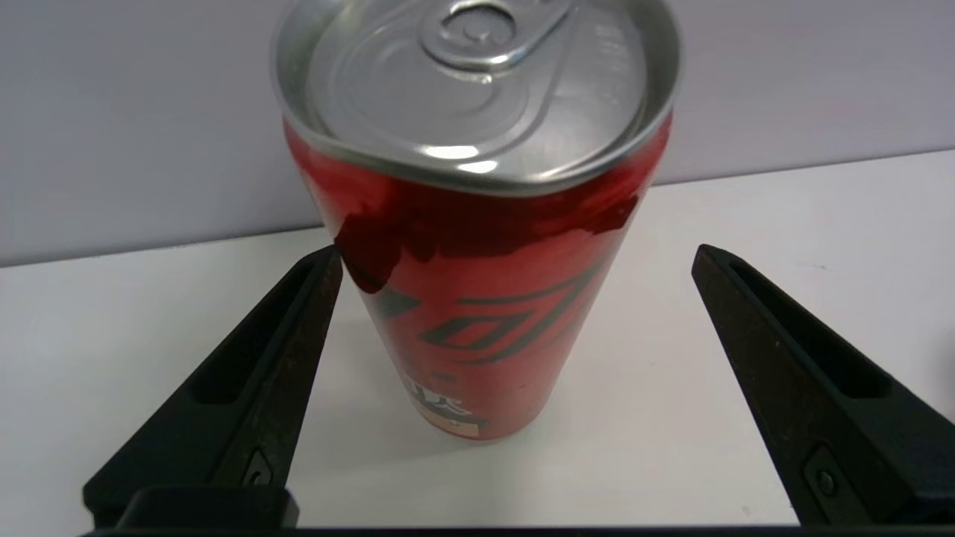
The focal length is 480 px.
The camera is 19.2 centimetres above the table.
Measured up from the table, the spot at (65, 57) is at 9.8 centimetres.
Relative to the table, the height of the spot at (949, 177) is 0.0 centimetres.
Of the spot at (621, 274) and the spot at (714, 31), the spot at (714, 31) is higher.
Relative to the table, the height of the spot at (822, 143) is 1.6 centimetres.
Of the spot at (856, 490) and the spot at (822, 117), the spot at (822, 117) is lower.
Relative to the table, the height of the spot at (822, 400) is 11.4 centimetres.
